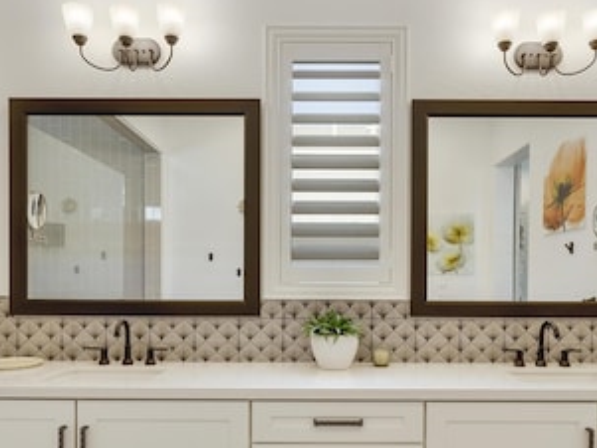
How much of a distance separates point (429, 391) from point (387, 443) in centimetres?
21

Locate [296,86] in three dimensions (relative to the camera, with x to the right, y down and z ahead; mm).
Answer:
(0, -568, 2507)

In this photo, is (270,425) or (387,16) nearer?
(270,425)

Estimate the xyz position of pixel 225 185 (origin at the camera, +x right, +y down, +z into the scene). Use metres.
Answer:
(-0.30, -0.15, 2.46)

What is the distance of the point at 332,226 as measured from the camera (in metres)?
2.44

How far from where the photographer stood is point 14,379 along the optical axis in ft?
6.51

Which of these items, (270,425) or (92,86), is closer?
(270,425)

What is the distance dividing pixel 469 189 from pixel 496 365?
75cm

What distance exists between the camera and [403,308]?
2.39m

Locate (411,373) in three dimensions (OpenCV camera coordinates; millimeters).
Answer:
(431, 570, 2103)

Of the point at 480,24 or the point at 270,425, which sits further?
the point at 480,24

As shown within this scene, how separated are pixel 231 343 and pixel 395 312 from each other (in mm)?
709

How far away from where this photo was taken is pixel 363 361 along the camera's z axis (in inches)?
93.1

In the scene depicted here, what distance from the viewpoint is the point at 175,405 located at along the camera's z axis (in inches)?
71.7

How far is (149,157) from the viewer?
8.19ft

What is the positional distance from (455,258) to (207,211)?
3.46ft

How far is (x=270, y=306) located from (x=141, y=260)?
0.57 meters

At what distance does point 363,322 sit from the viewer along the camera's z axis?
239 cm

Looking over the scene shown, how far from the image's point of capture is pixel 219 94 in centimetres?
252

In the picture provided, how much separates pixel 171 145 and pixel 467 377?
1519mm

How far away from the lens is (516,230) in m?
2.35
